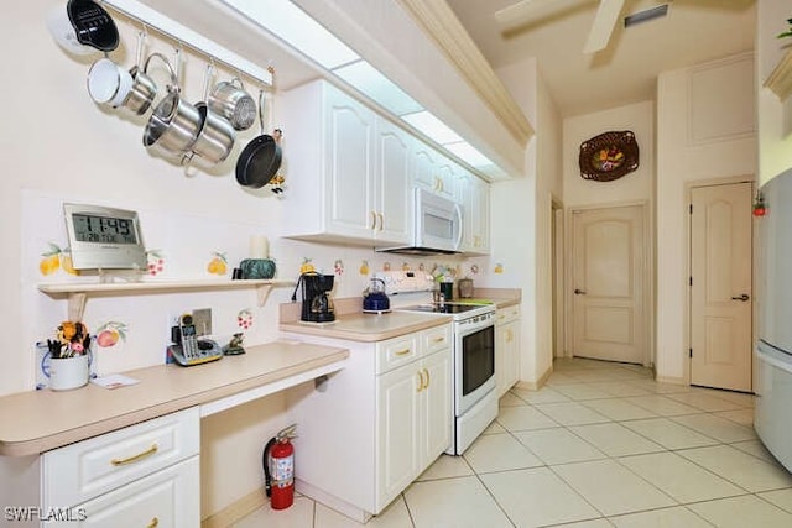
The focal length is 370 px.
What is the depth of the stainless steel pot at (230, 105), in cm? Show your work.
Edge pixels: (214, 84), (255, 122)
Real span ≈ 24.8 cm
Apparent span = sqrt((255 - 214)^2 + (122 - 84)^2) = 56 px
Distance from the camera = focal length * real span / apparent span = 370 * 24.8 / 56 = 163.9 cm
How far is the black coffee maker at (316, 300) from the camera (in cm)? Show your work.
Edge pixels: (313, 272), (313, 322)
Real span ≈ 27.3 cm
Apparent span = 322 - 272 = 50 px
Distance from the camera = focal length * real span / apparent span = 370 * 27.3 / 50 = 202.0 cm
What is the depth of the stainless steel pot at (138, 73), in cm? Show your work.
Edge pixels: (146, 32), (131, 112)
Real span ≈ 30.6 cm
Apparent span = sqrt((146 - 131)^2 + (112 - 32)^2) = 81 px
Distance from the camera = focal length * real span / apparent span = 370 * 30.6 / 81 = 139.8 cm
